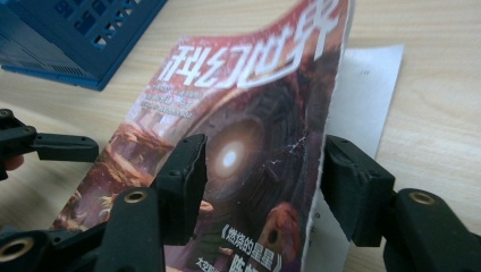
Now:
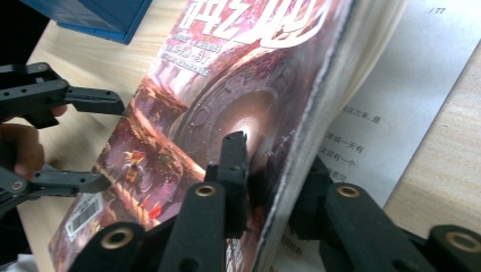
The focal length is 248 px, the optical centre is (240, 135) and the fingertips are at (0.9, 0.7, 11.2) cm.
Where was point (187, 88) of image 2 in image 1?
[172, 130]
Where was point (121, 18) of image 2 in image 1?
[99, 66]
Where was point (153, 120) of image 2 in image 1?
[136, 162]
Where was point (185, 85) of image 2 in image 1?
[170, 128]
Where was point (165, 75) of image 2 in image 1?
[146, 120]
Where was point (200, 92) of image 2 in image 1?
[185, 131]
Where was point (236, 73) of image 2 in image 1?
[218, 111]
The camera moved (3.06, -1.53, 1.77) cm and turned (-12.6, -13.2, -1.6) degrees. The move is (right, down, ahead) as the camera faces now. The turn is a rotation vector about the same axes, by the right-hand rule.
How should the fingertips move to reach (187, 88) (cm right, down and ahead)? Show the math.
Match in image 1: (172, 130)
Lens distortion: small
Corrected for the turn = (172, 130) rotated by (12.6, 13.2, 1.6) degrees = (231, 74)
Disparity in x = 231 - 187 = 44 px
Pixels from centre = 231 - 240 = -9 px
Depth = (focal length * move right - pixels from centre * move ahead) / disparity = (248 * 3.06 - (-9) * 1.77) / 44 = (758.88 - (-15.93)) / 44 = 774.81 / 44 = 17.6 cm
Right of the camera = (x - centre x) * depth / focal length = (187 - 240) * 17.6 / 248 = -3.8 cm
Down from the camera = (y - centre y) * depth / focal length = (88 - 135) * 17.6 / 248 = -3.3 cm
From the fingertips = (right, down, depth) - fingertips = (-3.8, -3.3, 17.6) - (0.9, 0.7, 11.2) = (-4.7, -4.0, 6.4) cm
Between the fingers? no
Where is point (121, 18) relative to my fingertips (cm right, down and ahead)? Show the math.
Match in image 1: (99, 66)
Lens distortion: small
Corrected for the turn = (99, 66) rotated by (12.6, 13.2, 1.6) degrees = (161, 9)
Disparity in x = 161 - 121 = 40 px
Pixels from centre = 161 - 240 = -79 px
Depth = (focal length * move right - pixels from centre * move ahead) / disparity = (248 * 3.06 - (-79) * 1.77) / 40 = (758.88 - (-139.83)) / 40 = 898.71 / 40 = 22.5 cm
Right of the camera: about -10.8 cm
Down from the camera: about -10.8 cm
From the fingertips = (right, down, depth) - fingertips = (-10.8, -10.8, 22.5) - (0.9, 0.7, 11.2) = (-11.7, -11.5, 11.3) cm
Between the fingers? no
